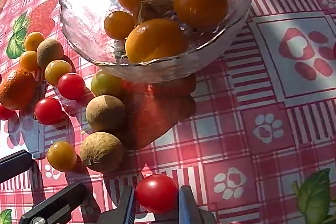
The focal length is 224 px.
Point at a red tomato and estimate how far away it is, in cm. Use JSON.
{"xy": [156, 192], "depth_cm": 11.5}
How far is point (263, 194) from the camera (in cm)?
11.8
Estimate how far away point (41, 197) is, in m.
0.164
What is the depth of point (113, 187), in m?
0.147
